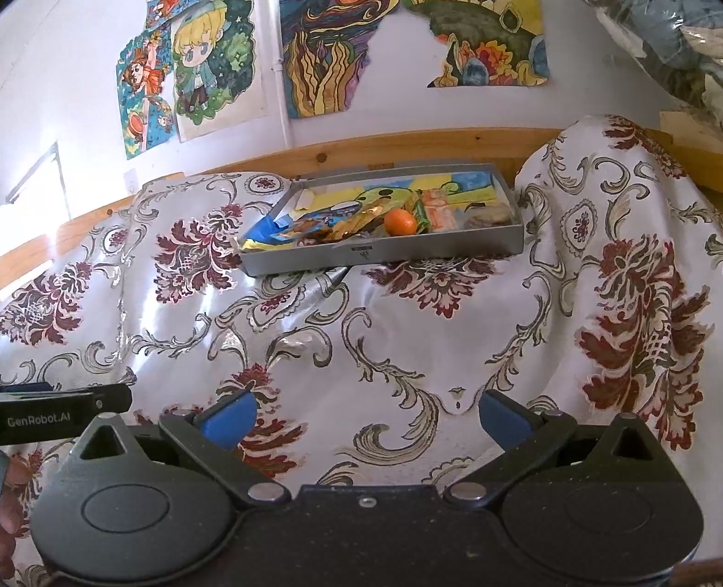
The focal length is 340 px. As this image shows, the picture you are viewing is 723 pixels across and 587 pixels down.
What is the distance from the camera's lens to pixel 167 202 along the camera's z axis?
508 millimetres

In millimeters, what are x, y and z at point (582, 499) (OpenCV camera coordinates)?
(40, 37, 44)

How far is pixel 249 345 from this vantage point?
34.0 cm

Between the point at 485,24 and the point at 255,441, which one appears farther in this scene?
the point at 485,24

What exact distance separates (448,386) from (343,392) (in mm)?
89

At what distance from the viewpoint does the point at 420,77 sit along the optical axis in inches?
21.70

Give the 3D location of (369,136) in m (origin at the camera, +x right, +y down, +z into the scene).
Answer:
(0.014, -0.282, 0.572)

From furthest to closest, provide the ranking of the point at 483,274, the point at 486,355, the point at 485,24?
the point at 485,24 → the point at 483,274 → the point at 486,355

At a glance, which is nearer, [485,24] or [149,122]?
[485,24]

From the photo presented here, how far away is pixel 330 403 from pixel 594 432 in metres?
0.23

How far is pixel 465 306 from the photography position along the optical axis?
303mm

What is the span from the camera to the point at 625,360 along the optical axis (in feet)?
0.61

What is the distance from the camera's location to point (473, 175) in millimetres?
536

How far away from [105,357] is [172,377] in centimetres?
11.9

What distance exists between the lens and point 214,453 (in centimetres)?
6.6

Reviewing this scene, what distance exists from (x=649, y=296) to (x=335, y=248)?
0.32m

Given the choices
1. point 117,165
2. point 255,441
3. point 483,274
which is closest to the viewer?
point 255,441

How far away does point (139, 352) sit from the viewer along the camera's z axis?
12.57 inches

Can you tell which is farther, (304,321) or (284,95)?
(284,95)

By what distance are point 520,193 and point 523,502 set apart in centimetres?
45.9

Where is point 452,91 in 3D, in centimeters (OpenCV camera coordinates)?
(16.8, -38.0, 55.0)

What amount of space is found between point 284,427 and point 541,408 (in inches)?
7.67

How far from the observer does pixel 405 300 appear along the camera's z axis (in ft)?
1.10
